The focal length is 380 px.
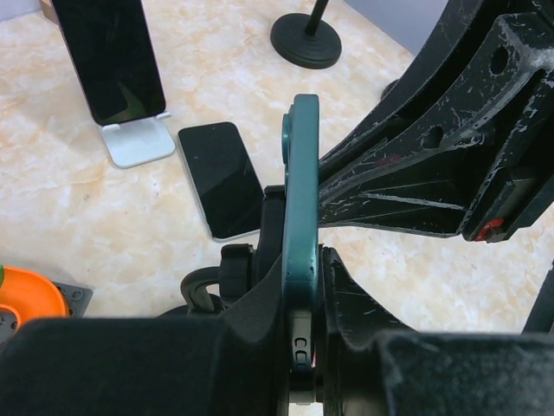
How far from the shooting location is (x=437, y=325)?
1.299 ft

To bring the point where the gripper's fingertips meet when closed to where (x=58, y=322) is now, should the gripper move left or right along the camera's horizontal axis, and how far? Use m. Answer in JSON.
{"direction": "left", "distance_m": 0.032}

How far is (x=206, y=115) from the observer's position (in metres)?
0.473

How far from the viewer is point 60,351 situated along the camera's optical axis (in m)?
0.033

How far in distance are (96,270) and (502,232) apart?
1.099 ft

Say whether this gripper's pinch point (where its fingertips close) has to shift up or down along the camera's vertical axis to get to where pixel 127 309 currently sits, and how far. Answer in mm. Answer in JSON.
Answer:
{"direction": "down", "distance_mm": 72}

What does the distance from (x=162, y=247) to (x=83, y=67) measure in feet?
0.586

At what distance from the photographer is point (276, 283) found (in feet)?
0.341

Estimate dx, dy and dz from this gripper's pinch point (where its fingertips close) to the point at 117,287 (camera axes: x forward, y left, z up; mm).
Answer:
(204, 157, -53)

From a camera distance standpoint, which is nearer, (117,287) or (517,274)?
(117,287)

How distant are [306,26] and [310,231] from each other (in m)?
0.559

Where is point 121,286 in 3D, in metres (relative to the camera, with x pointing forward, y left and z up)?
(0.354, 0.141, -0.072)

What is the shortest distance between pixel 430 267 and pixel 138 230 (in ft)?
1.071

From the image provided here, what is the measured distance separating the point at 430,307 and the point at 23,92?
0.512 metres

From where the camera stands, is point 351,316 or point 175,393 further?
point 351,316

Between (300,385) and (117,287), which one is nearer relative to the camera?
(300,385)

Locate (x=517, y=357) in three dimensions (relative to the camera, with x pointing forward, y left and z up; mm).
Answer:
(30, -21, -13)

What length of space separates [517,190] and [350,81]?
470 millimetres

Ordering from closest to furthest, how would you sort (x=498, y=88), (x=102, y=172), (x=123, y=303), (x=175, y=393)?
(x=175, y=393) → (x=498, y=88) → (x=123, y=303) → (x=102, y=172)

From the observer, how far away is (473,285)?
430mm

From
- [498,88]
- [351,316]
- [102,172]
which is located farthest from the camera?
[102,172]

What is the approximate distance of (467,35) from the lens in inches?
4.79

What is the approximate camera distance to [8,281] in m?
0.319

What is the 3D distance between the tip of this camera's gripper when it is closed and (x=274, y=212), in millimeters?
25

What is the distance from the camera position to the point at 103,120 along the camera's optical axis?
37.3cm

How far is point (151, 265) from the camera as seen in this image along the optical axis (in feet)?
1.209

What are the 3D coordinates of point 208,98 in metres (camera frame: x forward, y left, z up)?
(0.488, 0.087, 0.141)
